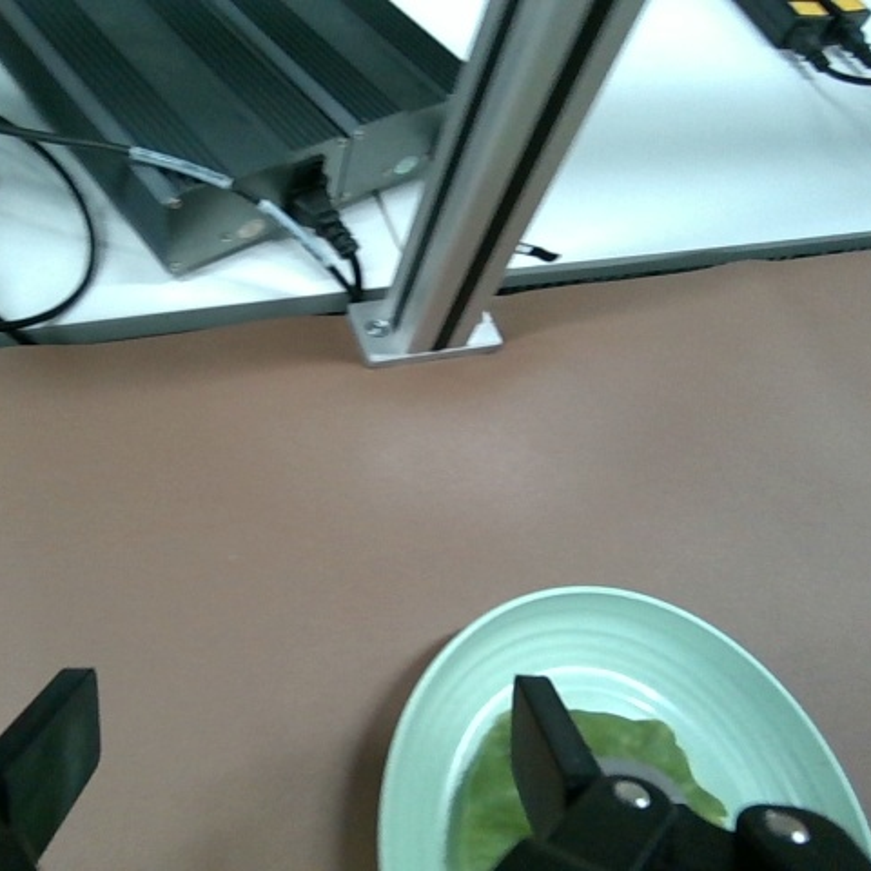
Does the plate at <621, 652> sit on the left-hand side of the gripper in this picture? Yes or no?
No
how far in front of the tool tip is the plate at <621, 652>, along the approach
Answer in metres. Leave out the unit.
0.15
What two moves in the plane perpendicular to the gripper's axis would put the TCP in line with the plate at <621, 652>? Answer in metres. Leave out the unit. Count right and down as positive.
[0.13, 0.04]
